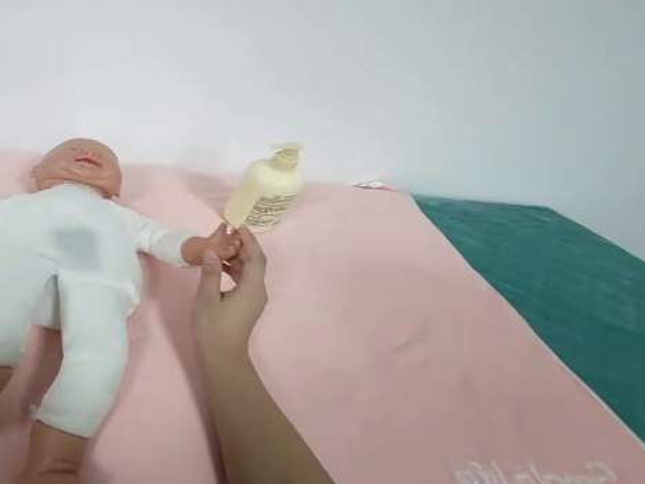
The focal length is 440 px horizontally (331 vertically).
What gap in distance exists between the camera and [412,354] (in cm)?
55.1

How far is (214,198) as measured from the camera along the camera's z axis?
64.4 cm

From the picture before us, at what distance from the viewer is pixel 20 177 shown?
0.511 metres

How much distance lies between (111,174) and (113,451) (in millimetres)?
343

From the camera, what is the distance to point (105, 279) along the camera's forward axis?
1.257 ft

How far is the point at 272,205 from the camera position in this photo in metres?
0.580

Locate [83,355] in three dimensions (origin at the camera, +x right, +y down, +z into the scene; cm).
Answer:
(-17.7, 12.6, 33.4)

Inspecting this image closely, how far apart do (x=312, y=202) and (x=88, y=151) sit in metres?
0.377

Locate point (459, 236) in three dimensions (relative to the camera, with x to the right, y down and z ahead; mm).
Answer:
(196, -20, 861)

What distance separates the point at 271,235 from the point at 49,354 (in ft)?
1.149

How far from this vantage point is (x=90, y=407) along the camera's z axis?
1.049ft

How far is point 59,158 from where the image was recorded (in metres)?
0.442

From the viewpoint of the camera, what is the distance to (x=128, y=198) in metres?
0.581

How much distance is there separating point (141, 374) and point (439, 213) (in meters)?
0.652

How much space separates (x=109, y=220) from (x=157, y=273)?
97 millimetres

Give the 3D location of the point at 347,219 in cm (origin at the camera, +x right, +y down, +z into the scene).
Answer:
(3.4, -4.5, 72.7)

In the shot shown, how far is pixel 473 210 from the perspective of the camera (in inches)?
37.89
